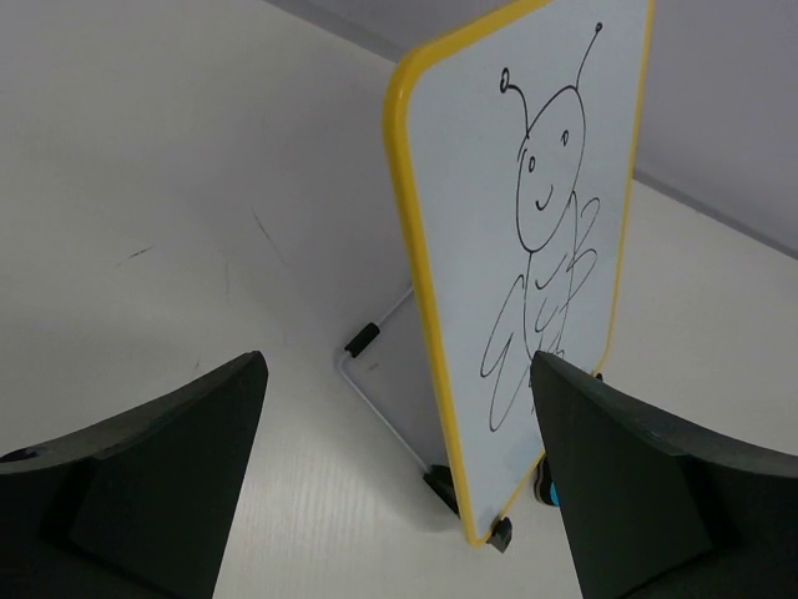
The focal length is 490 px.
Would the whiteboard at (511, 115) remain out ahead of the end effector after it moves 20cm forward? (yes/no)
no

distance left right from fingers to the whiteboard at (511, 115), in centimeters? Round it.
right 4cm

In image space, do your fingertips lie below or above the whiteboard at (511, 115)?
below

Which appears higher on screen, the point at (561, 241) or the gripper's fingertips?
the point at (561, 241)

